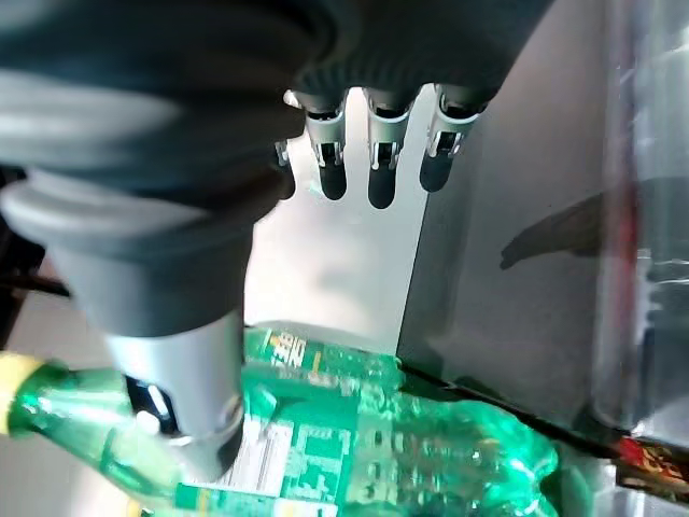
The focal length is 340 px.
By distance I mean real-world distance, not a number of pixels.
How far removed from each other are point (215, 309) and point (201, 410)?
2.6 centimetres

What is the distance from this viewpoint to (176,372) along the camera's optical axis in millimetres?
67

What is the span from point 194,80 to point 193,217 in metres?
0.018

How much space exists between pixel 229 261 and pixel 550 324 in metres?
0.192

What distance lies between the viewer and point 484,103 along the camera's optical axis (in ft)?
0.378

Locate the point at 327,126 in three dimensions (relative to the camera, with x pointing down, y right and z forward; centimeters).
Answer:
(-6.3, 0.0, 14.4)

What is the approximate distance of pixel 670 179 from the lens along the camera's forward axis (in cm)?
15.7

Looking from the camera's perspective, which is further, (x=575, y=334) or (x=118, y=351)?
(x=575, y=334)

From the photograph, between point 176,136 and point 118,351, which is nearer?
point 176,136

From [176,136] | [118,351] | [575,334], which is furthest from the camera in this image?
[575,334]

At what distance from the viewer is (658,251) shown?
15.4 centimetres

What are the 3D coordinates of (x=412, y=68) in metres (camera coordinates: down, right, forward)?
(-0.046, 0.019, 0.076)

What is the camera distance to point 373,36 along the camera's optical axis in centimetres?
6.4

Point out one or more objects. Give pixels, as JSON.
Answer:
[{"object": "bottle", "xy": [377, 441]}]

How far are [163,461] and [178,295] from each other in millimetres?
93

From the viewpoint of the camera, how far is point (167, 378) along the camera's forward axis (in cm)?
6.7

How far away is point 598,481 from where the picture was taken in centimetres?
14.5

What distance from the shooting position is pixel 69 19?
0.034 m
